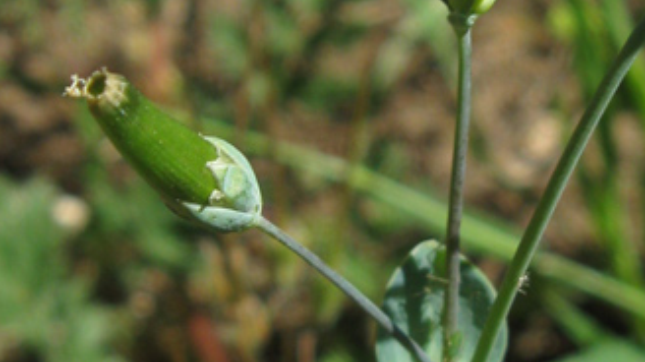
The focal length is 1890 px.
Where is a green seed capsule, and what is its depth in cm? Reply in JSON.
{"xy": [174, 154], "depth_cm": 12.7}
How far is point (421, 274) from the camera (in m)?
0.153
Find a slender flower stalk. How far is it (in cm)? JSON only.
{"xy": [569, 168], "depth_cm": 13.2}
